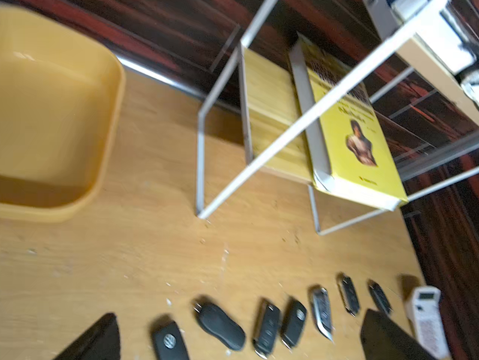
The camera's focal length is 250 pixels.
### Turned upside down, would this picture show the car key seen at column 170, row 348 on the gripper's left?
no

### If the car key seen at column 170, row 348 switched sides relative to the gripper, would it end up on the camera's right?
yes

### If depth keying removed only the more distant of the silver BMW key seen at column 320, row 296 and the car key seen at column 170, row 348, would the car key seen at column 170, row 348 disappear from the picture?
no

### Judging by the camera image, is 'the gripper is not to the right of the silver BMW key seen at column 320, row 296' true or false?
true

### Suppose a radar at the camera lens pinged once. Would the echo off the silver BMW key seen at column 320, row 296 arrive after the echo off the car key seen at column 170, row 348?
yes

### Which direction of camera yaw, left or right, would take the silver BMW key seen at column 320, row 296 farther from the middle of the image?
left

